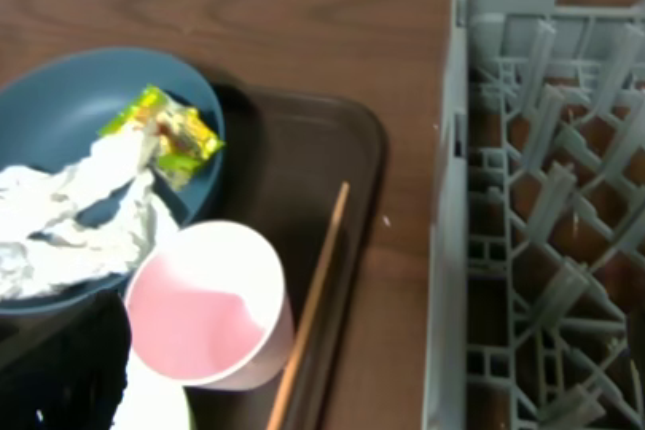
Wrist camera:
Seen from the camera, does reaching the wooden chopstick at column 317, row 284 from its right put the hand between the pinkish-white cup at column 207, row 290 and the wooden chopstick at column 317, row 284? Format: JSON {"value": "no"}
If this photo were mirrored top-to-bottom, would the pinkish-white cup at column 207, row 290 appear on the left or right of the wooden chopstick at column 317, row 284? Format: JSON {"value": "left"}
